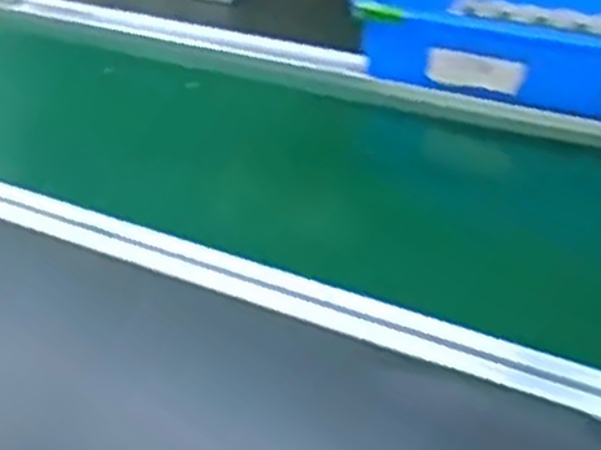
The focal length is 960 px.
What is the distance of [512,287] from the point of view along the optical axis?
956mm

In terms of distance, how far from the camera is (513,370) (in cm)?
73.2

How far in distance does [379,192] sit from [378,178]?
14mm

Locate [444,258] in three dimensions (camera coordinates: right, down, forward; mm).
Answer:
(132, 35, 988)

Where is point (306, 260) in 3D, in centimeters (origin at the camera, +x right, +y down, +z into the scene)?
(0.3, 3.8, 104.8)

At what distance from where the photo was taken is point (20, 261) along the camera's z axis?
85.5 cm

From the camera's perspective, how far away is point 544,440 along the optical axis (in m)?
0.707

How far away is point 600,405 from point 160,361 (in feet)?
1.165

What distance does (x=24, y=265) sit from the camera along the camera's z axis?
0.856 metres

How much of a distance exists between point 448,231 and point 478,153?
7.7 cm

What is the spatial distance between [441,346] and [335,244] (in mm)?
287

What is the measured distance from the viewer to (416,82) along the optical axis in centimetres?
98.1

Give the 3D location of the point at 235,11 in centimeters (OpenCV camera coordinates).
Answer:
(-9.1, -28.1, 131.0)

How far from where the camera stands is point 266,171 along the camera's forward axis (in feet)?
3.451

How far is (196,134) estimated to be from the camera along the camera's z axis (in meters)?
1.062

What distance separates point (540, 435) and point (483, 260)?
0.934 ft

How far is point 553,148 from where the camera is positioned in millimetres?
950
